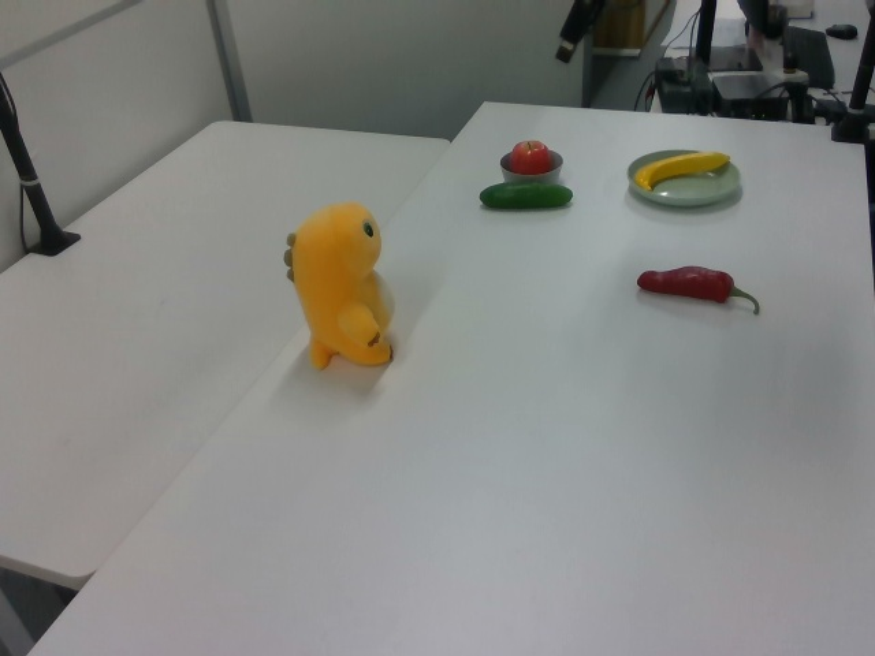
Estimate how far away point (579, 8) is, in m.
1.098
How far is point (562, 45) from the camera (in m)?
1.158
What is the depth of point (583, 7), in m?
1.095
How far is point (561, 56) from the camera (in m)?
1.170
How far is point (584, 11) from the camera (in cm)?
109.7
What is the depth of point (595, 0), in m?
1.110
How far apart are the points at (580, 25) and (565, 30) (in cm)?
2.2
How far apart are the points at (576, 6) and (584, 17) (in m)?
0.018
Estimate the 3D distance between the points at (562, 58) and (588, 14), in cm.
8.5
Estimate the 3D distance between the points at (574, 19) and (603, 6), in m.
0.054
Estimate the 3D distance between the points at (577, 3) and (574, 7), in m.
0.007
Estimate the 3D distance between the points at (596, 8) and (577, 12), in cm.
5.0
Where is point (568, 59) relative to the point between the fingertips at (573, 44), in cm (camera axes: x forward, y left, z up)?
-3.6, 1.4, -3.3
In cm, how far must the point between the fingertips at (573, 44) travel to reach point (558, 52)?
5.1
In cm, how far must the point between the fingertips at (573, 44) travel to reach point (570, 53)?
5.3
